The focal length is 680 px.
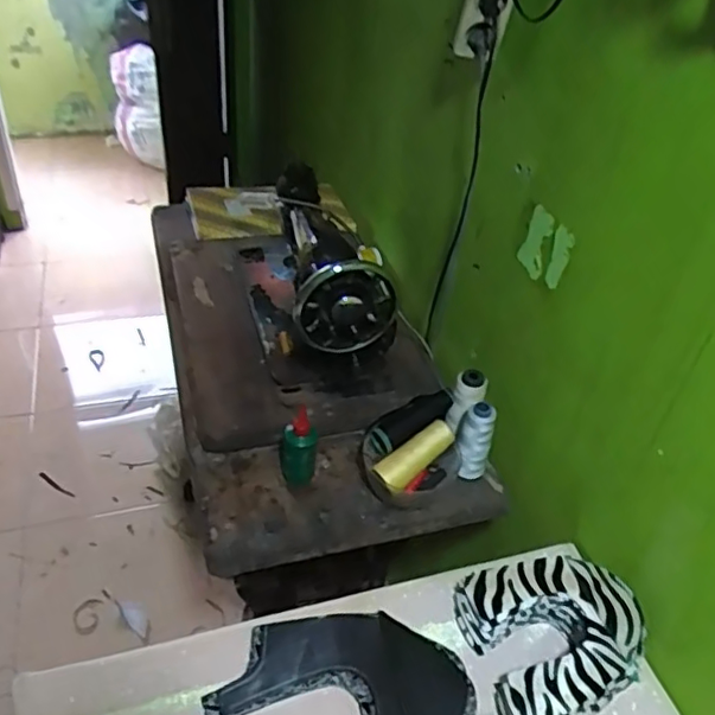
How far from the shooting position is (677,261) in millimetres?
612

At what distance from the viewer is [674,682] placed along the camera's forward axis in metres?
0.653

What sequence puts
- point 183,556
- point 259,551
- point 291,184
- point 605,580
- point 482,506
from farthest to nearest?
point 183,556 → point 291,184 → point 482,506 → point 259,551 → point 605,580

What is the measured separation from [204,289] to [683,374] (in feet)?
2.473

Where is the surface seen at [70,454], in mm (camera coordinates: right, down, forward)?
(-751, 254, 1785)

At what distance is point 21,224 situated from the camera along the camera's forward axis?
2.434m

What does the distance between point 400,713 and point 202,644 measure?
20.8cm

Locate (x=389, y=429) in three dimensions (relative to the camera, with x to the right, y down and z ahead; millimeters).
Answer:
(42, 94, 881)

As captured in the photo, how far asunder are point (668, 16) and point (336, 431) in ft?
2.019

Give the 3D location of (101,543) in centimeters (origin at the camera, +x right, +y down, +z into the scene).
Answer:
(-59.9, 43.5, 159.3)

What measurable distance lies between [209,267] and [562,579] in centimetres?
77.1

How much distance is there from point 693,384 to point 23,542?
1.491m

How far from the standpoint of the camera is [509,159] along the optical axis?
853 millimetres

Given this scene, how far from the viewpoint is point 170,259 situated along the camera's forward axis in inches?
46.75

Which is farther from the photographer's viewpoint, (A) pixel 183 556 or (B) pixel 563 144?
(A) pixel 183 556

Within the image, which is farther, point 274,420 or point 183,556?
point 183,556

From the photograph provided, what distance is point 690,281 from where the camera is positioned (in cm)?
59.6

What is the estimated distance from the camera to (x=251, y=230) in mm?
1261

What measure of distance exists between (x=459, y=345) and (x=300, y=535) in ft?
1.357

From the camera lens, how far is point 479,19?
0.779 metres

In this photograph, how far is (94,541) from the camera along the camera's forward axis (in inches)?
62.44

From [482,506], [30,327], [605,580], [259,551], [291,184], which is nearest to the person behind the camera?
[605,580]

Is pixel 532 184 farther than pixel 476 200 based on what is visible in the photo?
No
